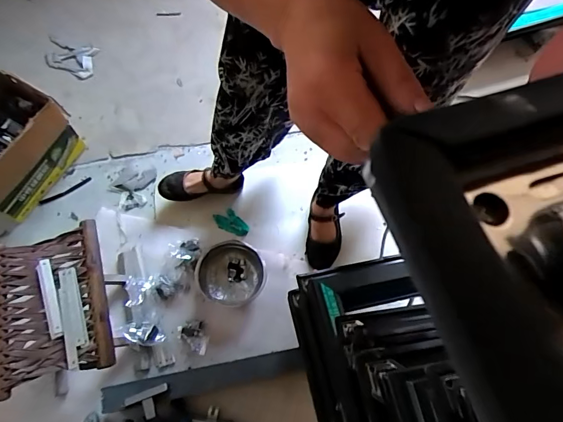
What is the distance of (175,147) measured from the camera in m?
1.246

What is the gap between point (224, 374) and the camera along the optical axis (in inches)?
35.58

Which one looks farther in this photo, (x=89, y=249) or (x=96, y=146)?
(x=96, y=146)

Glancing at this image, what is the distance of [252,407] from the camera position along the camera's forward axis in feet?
3.180

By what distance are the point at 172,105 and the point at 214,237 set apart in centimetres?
51.0

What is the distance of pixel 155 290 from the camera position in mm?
1018

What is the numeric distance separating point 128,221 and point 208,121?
0.435m

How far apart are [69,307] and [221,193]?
0.560 m

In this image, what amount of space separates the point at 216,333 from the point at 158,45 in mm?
1034

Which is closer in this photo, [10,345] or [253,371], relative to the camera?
[10,345]

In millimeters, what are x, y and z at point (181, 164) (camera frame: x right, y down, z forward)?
(-320, -151, 1232)

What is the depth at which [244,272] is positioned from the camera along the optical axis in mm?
1080

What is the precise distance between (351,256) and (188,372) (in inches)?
21.26

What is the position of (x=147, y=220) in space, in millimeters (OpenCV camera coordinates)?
(-403, 29, 1144)

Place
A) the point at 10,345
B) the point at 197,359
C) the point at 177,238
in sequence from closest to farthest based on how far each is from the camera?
the point at 10,345 → the point at 197,359 → the point at 177,238

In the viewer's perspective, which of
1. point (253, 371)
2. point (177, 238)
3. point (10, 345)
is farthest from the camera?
point (177, 238)

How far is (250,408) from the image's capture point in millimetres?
967

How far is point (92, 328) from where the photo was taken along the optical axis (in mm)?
754

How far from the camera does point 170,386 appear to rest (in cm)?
88.0

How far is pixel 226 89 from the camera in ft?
2.324

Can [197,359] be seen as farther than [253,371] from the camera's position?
Yes

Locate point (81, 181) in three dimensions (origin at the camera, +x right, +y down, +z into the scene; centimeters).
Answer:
(-62.0, -9.3, 116.8)

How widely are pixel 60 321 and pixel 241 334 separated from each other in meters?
0.438
